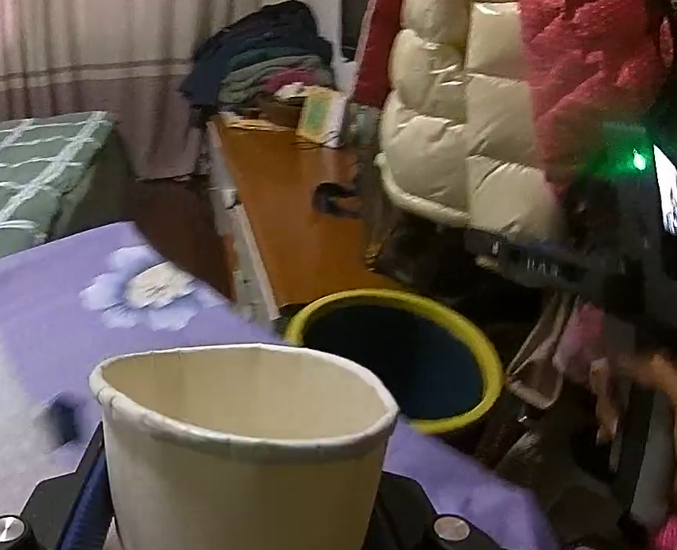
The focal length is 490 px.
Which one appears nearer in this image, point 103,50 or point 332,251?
point 332,251

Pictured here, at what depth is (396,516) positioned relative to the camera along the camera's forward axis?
0.086 m

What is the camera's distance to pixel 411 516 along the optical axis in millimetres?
86

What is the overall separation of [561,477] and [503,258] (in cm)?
43.9

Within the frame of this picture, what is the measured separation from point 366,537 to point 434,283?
604 mm

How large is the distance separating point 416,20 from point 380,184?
0.397 meters

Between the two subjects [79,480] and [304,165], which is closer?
[79,480]

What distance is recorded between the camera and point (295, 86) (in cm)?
197.2

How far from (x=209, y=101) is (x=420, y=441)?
220.7 centimetres

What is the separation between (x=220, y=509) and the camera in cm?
6.7

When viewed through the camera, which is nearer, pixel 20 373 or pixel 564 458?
pixel 20 373

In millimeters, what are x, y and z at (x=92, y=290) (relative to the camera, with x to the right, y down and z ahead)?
(-237, 12, 427)

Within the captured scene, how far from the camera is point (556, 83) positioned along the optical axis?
1.312 feet

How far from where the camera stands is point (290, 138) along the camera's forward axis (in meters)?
1.801

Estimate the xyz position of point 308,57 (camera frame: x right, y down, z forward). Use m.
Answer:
(-0.099, -1.072, 2.225)

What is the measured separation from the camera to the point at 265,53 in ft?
7.163

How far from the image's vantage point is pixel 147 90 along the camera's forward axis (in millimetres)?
2618

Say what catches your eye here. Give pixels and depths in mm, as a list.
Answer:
- paper cup (238, 525): 68 mm
- hanging coats (533, 36): 403 mm
